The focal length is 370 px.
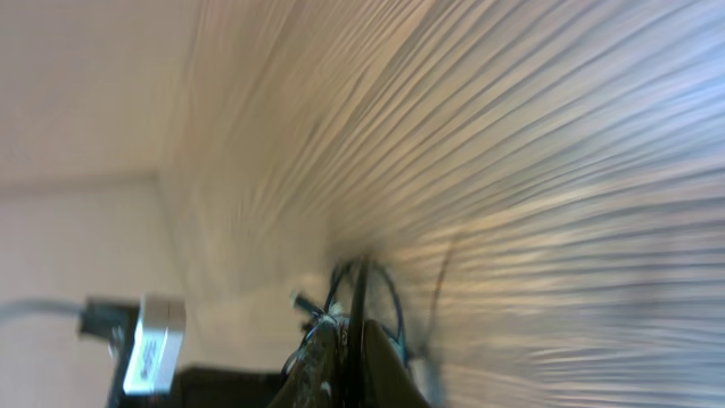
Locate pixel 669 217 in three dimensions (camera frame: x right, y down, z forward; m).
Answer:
(0.113, 0.005, 0.136)

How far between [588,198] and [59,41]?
594mm

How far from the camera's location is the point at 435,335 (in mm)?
247

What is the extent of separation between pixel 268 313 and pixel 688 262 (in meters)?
0.452

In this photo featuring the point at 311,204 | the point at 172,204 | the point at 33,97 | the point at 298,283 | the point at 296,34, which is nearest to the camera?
the point at 296,34

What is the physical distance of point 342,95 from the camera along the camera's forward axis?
0.273 meters

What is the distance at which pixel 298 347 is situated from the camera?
43.4 cm

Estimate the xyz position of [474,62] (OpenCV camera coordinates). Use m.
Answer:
(0.056, -0.071, 0.185)

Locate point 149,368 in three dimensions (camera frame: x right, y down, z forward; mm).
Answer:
(-122, 94, 209)

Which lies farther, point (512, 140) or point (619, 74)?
point (512, 140)

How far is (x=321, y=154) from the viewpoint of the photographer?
0.312 m

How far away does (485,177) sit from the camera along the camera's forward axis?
0.193 meters

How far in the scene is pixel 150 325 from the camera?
8.26 inches

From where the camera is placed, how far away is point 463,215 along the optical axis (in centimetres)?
20.9

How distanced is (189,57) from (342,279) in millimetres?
434

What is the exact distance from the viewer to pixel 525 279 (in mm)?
187

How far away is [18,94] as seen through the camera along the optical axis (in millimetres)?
512

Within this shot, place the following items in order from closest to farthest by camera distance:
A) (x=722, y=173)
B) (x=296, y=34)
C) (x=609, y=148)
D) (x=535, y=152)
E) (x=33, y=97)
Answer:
(x=722, y=173), (x=609, y=148), (x=535, y=152), (x=296, y=34), (x=33, y=97)

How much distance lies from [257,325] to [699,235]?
1.700ft

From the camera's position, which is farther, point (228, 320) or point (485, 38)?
point (228, 320)

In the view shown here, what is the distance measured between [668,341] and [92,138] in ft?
2.747

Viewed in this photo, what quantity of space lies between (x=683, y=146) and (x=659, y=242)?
0.036 meters

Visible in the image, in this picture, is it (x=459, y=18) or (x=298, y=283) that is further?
(x=298, y=283)
